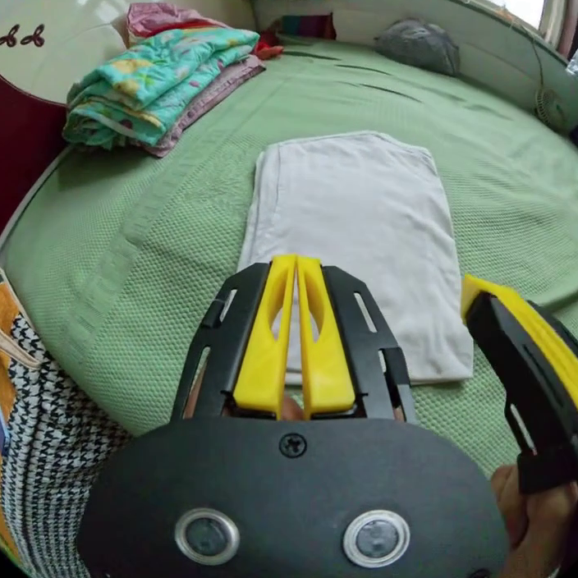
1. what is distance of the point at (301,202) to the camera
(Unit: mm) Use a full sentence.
The distance between the camera and the point at (301,202) comes out to 318 millimetres.
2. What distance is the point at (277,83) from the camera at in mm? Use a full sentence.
Relative to the camera, the point at (277,83) sits at a depth of 557 millimetres.
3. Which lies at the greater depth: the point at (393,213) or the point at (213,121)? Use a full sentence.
Of the point at (393,213) and the point at (213,121), the more distant from the viewpoint is the point at (213,121).
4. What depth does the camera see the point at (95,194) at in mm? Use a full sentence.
The point at (95,194) is at a depth of 390 millimetres.
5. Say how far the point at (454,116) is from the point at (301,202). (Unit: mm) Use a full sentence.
The actual distance between the point at (454,116) and the point at (301,202) is close to 653 millimetres.
